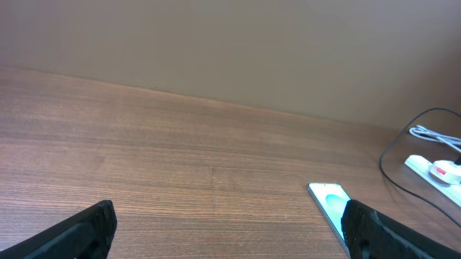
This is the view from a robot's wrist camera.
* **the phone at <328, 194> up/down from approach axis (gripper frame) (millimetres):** 198 down
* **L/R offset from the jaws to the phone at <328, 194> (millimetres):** 165 right
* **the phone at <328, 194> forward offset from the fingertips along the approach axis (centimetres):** 23.3
